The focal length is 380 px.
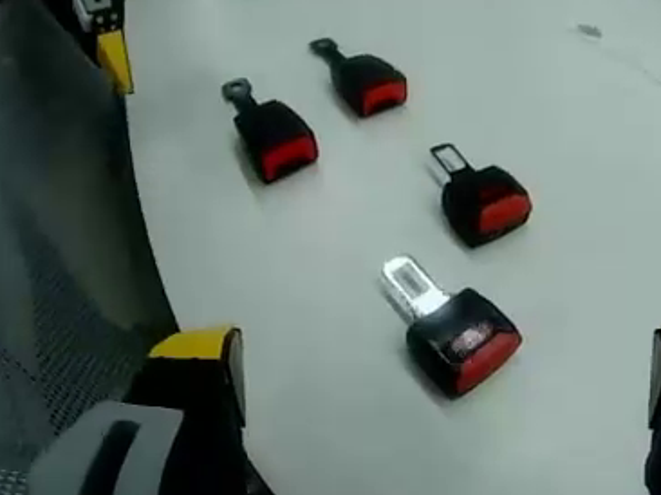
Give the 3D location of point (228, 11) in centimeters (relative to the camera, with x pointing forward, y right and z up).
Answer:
(47.5, -17.2, 32.9)

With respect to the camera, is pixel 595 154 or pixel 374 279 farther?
pixel 595 154

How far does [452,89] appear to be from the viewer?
1.132 ft

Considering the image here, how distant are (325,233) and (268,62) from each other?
0.24 meters

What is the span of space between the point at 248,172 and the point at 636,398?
322mm

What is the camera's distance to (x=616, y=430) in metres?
0.16

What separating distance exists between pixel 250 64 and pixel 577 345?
40.9 centimetres

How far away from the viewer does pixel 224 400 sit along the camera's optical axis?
0.08 meters

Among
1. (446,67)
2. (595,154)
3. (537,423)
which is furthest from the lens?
(446,67)

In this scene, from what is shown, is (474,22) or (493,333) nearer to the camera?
(493,333)

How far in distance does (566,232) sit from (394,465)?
200 millimetres

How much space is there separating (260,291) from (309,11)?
0.40 metres

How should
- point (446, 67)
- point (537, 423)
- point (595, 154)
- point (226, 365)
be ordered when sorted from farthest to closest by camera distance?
point (446, 67), point (595, 154), point (537, 423), point (226, 365)

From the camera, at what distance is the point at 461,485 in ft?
0.55

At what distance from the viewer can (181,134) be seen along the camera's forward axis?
0.33 m

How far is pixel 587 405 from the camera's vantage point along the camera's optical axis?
0.573 feet

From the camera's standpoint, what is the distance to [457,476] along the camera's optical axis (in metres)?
0.17

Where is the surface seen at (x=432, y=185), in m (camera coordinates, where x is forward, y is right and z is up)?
(0.279, 0.077, 0.047)

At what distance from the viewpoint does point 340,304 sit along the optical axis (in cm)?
23.4

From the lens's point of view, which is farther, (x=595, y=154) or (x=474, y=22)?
(x=474, y=22)

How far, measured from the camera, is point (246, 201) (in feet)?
0.93

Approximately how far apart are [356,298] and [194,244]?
12.3 cm

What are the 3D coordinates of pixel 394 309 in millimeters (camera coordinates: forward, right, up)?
(228, 37, -38)
